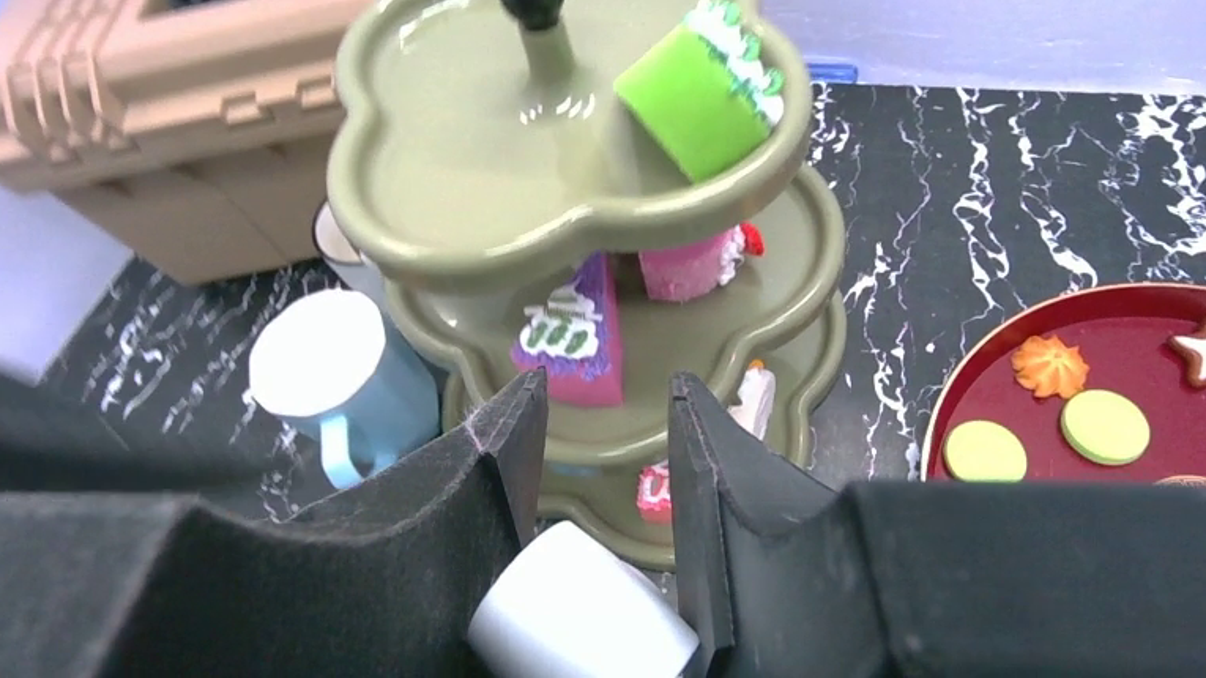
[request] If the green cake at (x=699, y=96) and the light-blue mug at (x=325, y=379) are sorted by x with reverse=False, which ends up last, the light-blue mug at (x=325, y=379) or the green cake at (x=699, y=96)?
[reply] the green cake
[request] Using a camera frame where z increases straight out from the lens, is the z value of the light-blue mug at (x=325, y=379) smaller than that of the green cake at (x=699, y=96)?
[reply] no
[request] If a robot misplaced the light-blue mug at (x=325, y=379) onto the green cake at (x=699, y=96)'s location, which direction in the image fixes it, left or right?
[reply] left
